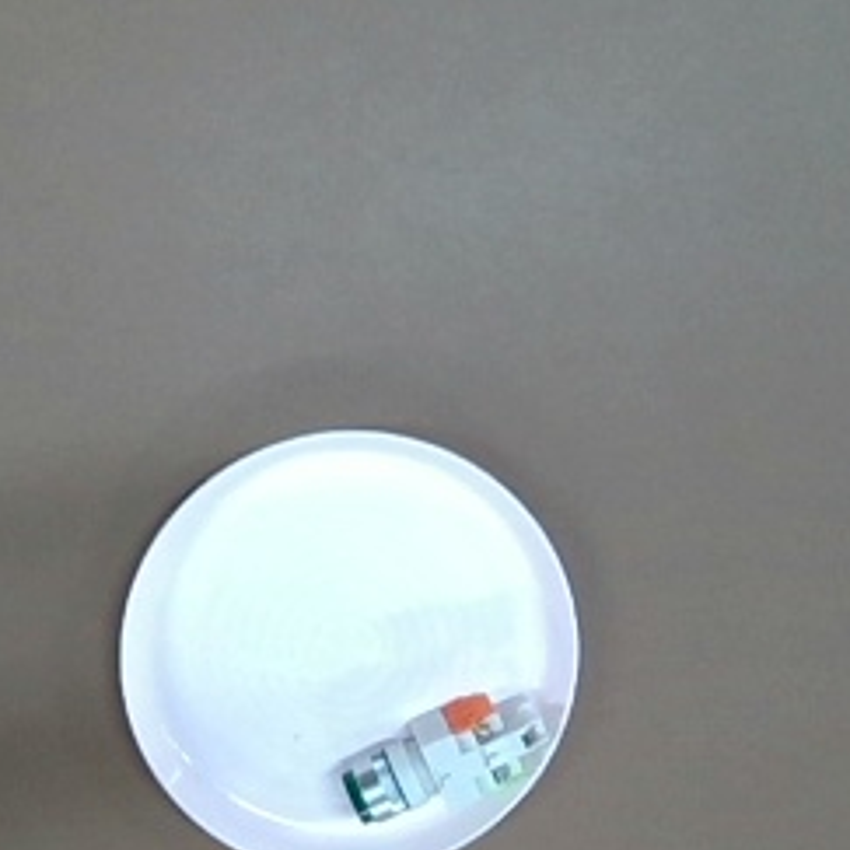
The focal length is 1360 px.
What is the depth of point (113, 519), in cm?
54.9
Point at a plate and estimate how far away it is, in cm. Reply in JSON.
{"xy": [302, 620], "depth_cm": 55.4}
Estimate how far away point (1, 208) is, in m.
0.52
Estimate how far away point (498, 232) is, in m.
0.53
